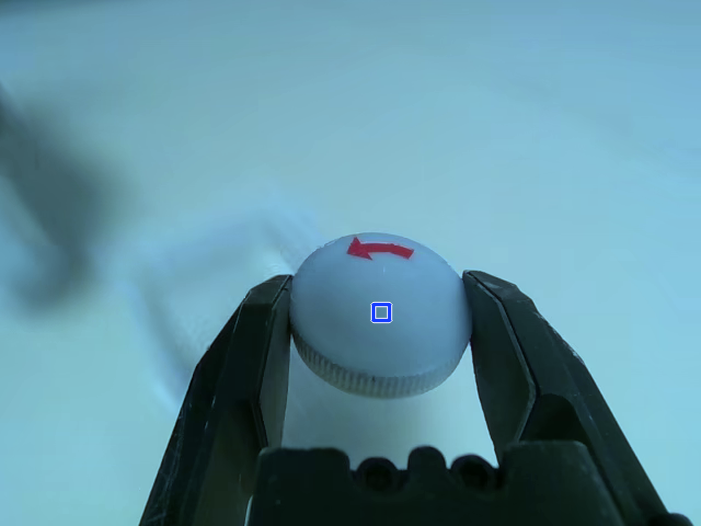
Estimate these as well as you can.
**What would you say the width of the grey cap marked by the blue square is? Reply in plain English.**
That'd be about 49 mm.

